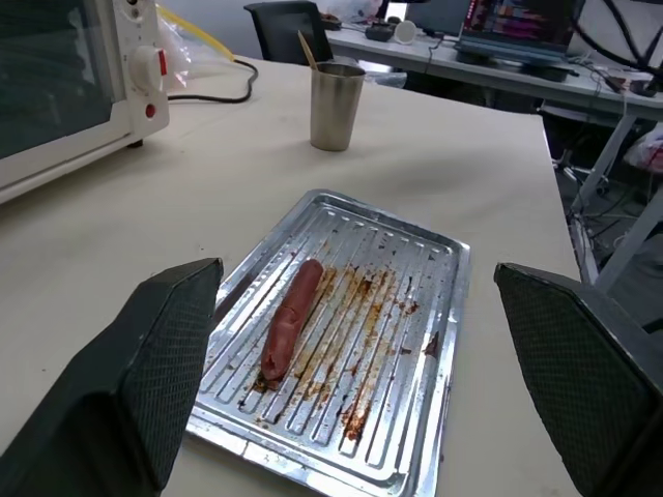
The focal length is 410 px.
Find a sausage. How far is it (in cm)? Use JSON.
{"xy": [291, 316], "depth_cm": 23.7}
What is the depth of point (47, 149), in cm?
30.4
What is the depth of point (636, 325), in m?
0.067
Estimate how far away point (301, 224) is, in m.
0.334
